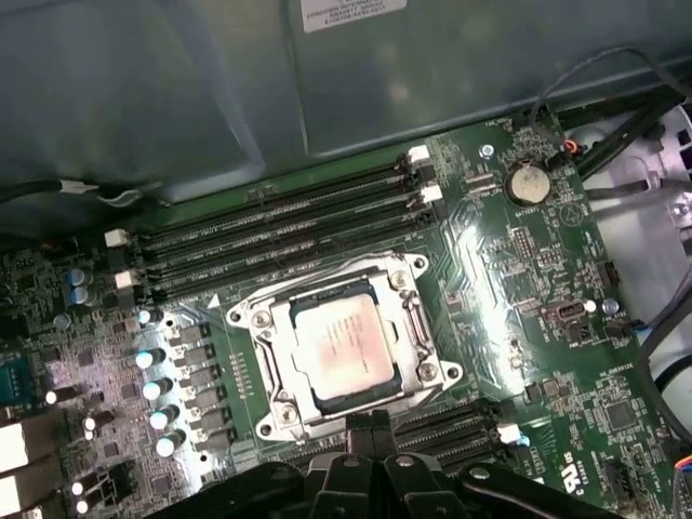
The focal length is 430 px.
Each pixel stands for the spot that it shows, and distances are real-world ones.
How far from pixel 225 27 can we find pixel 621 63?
0.646ft

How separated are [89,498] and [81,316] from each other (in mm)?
83

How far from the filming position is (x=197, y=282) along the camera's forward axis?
20.9cm

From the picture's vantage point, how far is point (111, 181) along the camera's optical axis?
0.181 m

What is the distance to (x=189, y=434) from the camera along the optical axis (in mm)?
203

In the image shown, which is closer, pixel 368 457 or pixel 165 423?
pixel 368 457

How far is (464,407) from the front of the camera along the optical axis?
204 millimetres

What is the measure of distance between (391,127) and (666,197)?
0.164m

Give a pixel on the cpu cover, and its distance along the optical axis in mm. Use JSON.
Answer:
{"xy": [415, 328], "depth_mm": 206}

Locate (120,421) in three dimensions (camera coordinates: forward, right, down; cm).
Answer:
(20.3, -10.6, 7.5)

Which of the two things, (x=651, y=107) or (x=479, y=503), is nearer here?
(x=479, y=503)

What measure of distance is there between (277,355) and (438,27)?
150 millimetres

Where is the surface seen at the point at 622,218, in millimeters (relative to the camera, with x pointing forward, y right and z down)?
(238, 156, -25)

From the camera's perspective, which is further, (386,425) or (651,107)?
(651,107)

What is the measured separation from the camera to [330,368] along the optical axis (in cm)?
20.1

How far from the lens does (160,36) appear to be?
10.9 cm

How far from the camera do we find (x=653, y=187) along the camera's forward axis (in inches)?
9.32

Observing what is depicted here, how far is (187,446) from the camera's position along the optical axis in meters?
0.202
